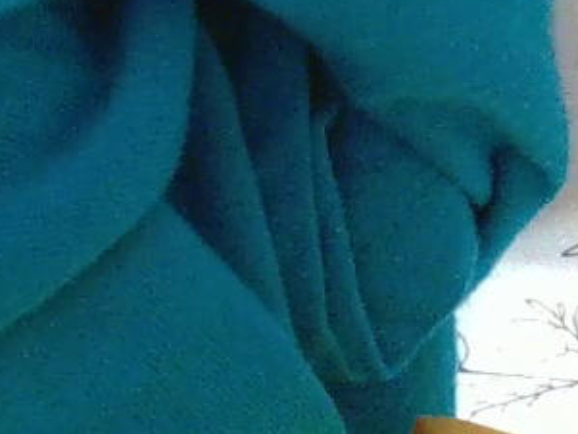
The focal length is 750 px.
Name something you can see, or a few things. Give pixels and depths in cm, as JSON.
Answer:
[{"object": "t-shirt", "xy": [100, 95], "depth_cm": 6.6}]

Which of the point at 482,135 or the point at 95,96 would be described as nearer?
the point at 95,96

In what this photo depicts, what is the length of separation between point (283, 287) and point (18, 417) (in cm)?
3.0

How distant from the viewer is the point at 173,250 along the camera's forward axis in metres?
0.069

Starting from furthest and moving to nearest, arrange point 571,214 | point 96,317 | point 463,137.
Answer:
point 571,214 > point 463,137 > point 96,317

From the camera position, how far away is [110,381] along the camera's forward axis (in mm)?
66

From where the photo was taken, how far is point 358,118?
86 mm

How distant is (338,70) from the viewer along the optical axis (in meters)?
0.076

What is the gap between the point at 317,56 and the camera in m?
0.081

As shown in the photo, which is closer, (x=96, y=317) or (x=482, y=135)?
(x=96, y=317)

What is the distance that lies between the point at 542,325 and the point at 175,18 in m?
0.083

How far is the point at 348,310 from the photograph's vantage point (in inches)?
3.35

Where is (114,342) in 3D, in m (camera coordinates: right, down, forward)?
(-0.015, 0.011, 0.066)

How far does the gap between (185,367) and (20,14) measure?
3.4cm

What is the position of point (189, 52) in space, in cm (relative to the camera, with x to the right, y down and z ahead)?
(-1.0, -1.6, 7.2)

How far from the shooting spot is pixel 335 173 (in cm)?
8.6

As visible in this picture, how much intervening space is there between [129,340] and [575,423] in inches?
3.59

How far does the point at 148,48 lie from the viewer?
69mm
